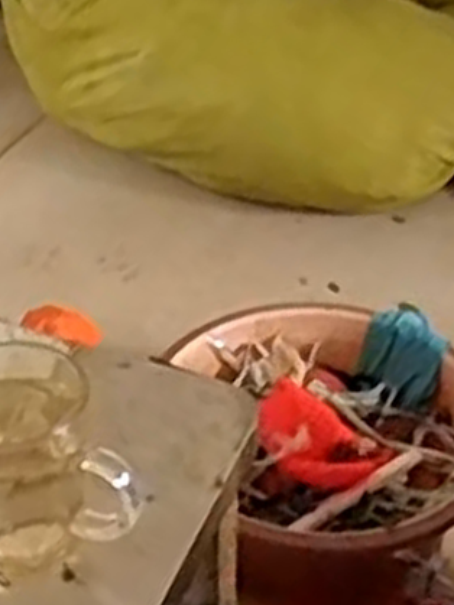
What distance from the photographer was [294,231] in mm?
1556

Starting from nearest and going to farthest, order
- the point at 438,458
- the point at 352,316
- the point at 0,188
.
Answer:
1. the point at 438,458
2. the point at 352,316
3. the point at 0,188

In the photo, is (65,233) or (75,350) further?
(65,233)

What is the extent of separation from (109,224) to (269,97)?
281 millimetres

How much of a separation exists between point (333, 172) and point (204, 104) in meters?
0.197

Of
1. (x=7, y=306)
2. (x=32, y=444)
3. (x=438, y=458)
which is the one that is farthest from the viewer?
(x=7, y=306)

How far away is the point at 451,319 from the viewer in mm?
1450

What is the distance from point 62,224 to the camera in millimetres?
1543

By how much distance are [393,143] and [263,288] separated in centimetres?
25.4

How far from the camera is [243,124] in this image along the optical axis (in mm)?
1539

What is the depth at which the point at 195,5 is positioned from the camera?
1443mm

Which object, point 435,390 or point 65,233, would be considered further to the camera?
point 65,233

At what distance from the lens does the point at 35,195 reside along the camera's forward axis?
5.239 feet

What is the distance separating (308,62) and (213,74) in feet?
0.446

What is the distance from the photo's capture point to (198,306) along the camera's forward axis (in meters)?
1.442

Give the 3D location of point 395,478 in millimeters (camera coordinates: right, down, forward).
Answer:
(153, 159, 1061)

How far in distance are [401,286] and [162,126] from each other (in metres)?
0.402

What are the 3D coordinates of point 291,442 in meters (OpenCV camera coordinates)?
(0.057, 0.124, 1.038)

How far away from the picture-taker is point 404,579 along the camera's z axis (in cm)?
104.9

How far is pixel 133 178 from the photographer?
1.640 metres

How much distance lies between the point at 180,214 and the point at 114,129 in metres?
0.157

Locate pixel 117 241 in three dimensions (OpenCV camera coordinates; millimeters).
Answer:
(-148, -82, 1537)

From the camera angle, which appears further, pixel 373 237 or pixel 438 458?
pixel 373 237
